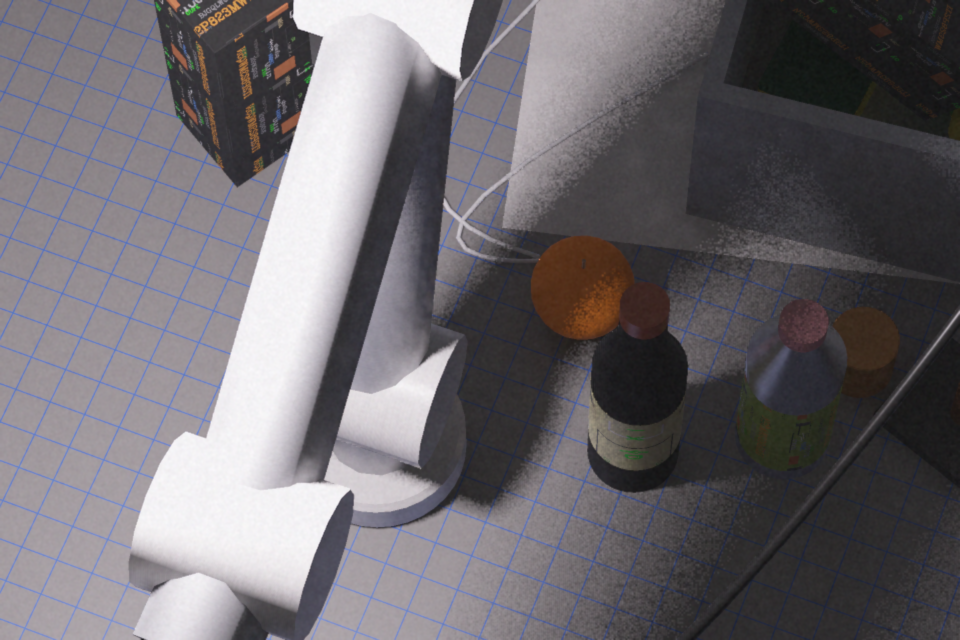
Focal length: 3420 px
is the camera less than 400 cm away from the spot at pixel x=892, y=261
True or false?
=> true
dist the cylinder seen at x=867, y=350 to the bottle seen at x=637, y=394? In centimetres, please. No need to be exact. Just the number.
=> 20
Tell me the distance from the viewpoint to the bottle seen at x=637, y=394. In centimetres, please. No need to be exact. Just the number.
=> 209
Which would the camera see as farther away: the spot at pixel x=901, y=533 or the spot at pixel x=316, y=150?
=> spot at pixel x=901, y=533
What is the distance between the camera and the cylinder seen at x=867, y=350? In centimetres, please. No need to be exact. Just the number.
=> 221
